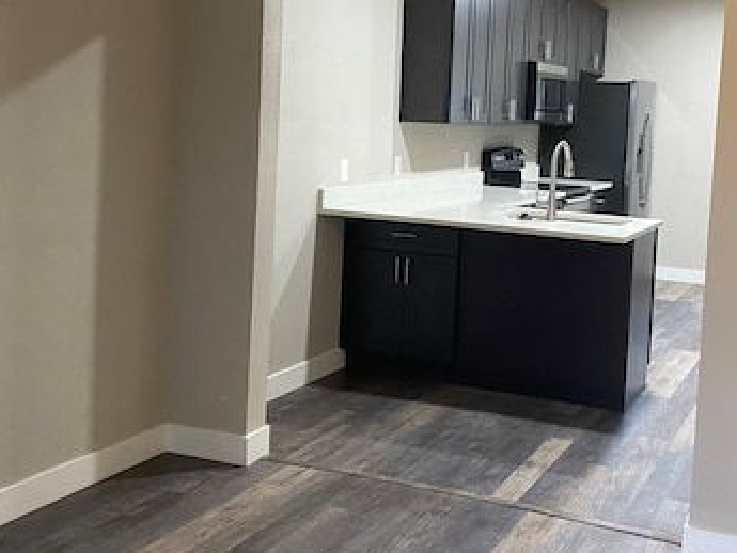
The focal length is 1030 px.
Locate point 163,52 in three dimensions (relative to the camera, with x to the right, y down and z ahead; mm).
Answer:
(-764, -842, 3870)

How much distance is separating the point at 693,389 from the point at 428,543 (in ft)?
7.62

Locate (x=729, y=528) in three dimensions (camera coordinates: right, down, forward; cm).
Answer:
(114, 80, 323)

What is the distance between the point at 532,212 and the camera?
18.0 ft

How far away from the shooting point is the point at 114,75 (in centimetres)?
365

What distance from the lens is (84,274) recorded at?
12.0ft

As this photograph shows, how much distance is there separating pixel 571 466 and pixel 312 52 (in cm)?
220

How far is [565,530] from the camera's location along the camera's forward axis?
3.49m

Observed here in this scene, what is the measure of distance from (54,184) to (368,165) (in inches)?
86.6

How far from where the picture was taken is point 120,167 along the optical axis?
3.75m

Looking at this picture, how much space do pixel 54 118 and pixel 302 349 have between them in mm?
1999

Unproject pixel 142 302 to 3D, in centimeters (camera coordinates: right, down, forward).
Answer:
(-84, 9, 396)

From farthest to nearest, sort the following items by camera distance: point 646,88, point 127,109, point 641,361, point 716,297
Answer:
point 646,88 → point 641,361 → point 127,109 → point 716,297

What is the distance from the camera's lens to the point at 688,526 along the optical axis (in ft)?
10.8

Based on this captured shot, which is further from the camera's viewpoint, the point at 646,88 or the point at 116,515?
the point at 646,88

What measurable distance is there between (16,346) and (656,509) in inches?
88.5

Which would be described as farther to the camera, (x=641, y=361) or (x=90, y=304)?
(x=641, y=361)

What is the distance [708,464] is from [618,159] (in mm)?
4864

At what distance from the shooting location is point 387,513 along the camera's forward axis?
3621mm

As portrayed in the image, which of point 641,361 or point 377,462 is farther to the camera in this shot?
point 641,361

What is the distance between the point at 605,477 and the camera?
3.96m

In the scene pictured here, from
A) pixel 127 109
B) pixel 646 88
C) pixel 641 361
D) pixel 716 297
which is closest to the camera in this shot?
pixel 716 297

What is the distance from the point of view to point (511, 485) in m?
3.88
